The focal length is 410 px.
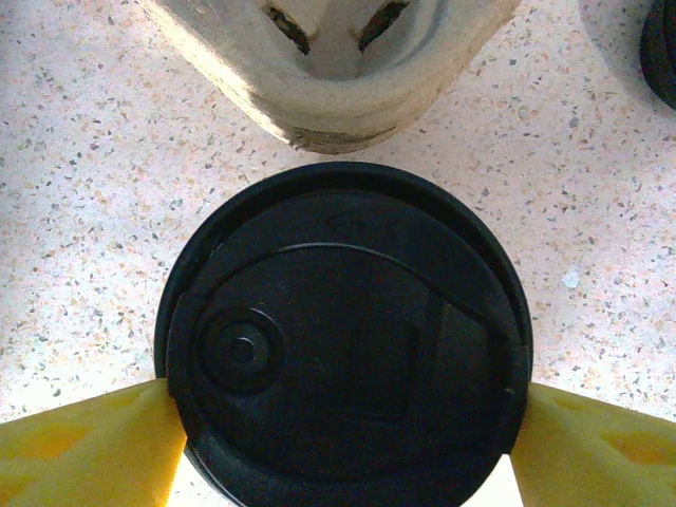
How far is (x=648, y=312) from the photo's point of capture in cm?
18.6

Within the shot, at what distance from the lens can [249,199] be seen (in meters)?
0.09

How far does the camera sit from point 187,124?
0.611 ft

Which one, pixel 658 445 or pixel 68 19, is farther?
pixel 68 19

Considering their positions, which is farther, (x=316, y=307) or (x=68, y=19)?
(x=68, y=19)

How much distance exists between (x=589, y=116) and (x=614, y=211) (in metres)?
0.04

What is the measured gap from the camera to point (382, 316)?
0.09 metres

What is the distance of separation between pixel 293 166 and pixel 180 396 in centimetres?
12.2

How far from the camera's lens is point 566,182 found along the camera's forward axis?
7.31 inches

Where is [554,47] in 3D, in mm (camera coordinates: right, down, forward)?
(98, -94, 185)

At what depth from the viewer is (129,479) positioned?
7.2 centimetres

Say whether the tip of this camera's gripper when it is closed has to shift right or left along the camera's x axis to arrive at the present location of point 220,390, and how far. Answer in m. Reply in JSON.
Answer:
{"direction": "left", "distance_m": 0.026}

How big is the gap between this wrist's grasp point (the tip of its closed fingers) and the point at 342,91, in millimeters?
72

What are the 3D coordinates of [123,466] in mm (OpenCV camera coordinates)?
(-37, 36, 69)

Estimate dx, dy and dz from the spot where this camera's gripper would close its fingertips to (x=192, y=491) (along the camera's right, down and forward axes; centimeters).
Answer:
(-6.8, 7.6, 9.5)

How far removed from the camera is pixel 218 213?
9.4 centimetres

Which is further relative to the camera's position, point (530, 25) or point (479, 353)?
point (530, 25)

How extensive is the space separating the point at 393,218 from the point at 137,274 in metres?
0.14

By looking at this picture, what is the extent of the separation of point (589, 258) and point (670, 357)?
0.193ft

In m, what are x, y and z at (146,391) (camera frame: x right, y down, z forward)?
(-0.039, 0.028, 0.083)

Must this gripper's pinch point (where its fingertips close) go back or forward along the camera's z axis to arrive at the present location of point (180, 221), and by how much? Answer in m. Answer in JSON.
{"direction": "forward", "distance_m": 0.094}

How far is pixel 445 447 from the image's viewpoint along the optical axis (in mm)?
86

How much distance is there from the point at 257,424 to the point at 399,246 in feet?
0.16

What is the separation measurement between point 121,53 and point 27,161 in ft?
0.21

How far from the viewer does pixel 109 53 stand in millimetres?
186
